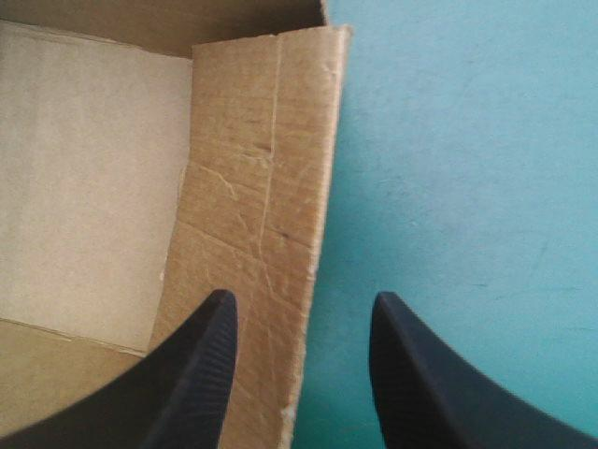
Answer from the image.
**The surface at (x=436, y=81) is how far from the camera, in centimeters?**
Approximately 25.5cm.

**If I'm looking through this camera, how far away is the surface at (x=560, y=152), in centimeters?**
Approximately 24.9cm.

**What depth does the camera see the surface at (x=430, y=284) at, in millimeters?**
Approximately 255mm.

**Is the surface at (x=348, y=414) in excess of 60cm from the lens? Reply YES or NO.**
NO.

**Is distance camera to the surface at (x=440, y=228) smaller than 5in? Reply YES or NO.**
NO.

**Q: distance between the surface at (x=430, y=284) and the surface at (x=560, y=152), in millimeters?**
Approximately 98mm.

